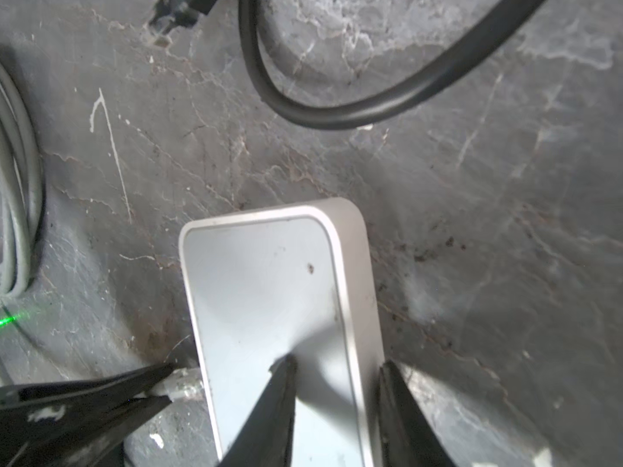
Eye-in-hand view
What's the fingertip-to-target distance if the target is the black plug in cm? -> 12.6 cm
